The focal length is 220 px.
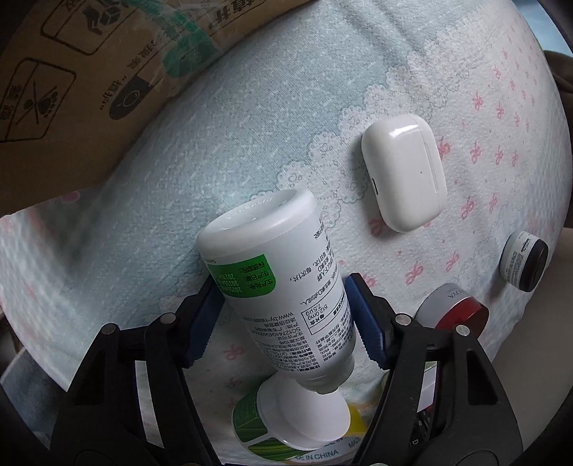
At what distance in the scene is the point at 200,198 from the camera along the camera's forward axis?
7.7cm

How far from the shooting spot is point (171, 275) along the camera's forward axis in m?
0.081

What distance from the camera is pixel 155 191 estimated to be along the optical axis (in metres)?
0.073

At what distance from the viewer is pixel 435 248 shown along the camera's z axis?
0.101 metres

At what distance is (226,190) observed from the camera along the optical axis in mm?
78

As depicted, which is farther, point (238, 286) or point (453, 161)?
point (453, 161)

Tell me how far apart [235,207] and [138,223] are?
4.2 cm

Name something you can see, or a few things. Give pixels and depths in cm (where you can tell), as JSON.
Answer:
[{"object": "earbud case", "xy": [403, 172], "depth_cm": 7.5}, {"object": "white bottle", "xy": [283, 283], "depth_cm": 6.4}, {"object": "green-labelled jar", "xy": [251, 423]}]

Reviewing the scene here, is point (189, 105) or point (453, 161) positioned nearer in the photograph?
point (189, 105)

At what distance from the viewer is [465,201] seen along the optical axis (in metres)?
0.097

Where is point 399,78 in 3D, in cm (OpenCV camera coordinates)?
(5.0, -6.4, 7.4)

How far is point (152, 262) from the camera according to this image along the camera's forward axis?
79 mm

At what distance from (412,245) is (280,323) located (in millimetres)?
73

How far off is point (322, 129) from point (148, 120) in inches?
2.66

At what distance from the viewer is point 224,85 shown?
2.67 inches

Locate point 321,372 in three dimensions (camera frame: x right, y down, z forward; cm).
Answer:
(1.4, 6.2, 7.6)

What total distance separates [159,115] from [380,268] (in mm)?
116
